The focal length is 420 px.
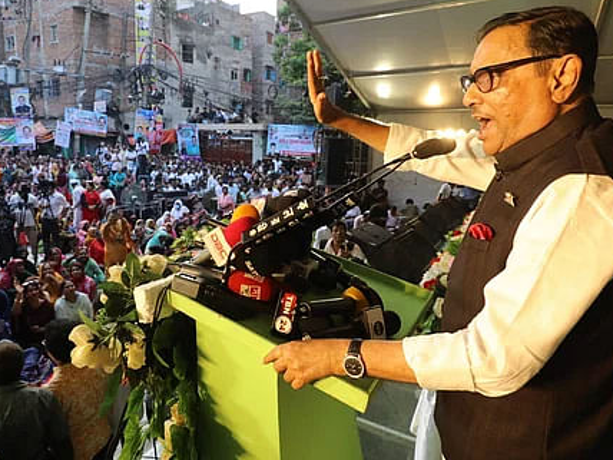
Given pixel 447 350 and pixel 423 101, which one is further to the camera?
pixel 423 101

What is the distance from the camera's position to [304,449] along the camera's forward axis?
130 centimetres

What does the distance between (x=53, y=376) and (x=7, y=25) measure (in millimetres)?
26645

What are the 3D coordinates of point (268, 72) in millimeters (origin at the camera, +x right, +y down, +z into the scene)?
(-2934, -11903, 31264)

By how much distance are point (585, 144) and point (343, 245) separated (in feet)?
15.7

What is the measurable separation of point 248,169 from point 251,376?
58.4 ft

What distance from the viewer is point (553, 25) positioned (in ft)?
3.18

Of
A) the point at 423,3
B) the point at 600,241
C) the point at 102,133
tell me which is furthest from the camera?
the point at 102,133

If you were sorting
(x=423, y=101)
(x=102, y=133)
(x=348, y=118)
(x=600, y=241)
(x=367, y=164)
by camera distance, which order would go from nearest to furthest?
(x=600, y=241)
(x=348, y=118)
(x=423, y=101)
(x=367, y=164)
(x=102, y=133)

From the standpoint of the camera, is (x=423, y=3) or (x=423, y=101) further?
(x=423, y=101)

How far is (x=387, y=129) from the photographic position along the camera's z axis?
1704 millimetres

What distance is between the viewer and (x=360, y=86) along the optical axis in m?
9.66

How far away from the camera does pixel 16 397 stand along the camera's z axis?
6.92 feet

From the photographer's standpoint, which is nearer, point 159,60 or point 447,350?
point 447,350

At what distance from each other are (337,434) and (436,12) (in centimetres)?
570

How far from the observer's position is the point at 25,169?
47.3ft

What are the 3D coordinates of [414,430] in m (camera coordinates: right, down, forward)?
(0.50, 0.95, 2.16)

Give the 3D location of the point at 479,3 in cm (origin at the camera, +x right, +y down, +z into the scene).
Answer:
(208, -277, 531)

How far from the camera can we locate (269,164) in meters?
18.0

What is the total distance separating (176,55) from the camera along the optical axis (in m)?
23.9

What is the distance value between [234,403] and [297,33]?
18.0 meters

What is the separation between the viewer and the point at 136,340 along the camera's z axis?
3.84 ft

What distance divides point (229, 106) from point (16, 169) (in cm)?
1602
